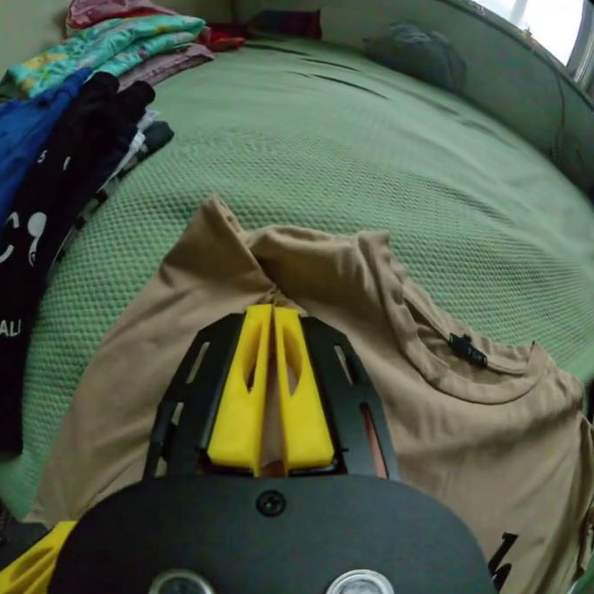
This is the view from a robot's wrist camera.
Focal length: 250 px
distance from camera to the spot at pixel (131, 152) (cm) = 23.2
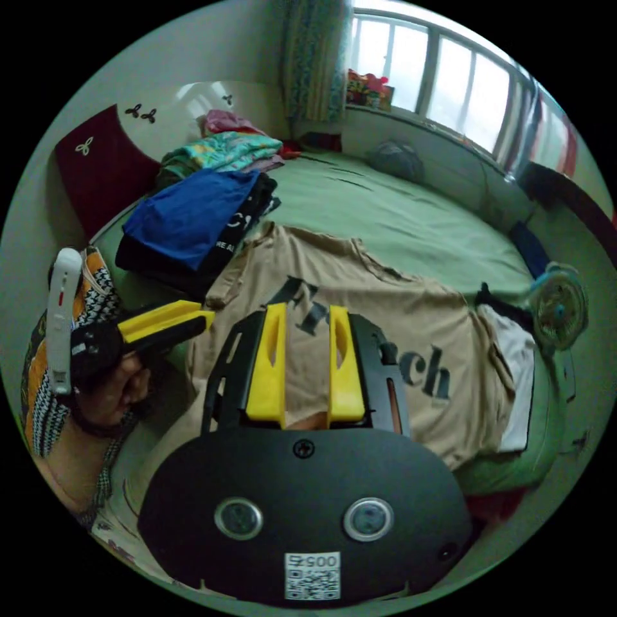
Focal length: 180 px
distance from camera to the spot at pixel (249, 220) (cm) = 41.0
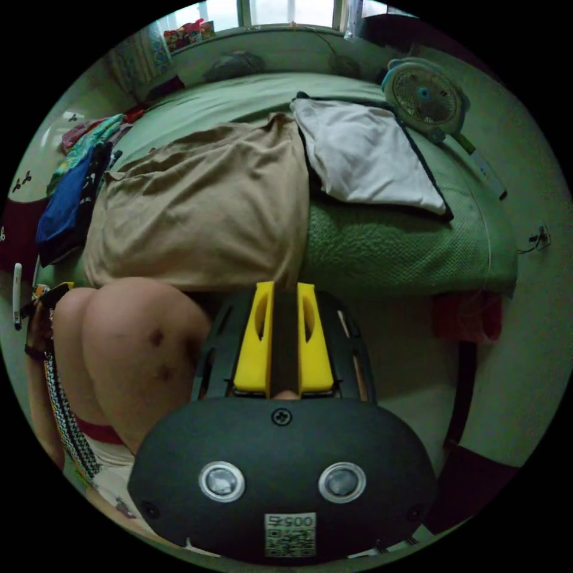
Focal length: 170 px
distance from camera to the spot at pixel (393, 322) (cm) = 74.7
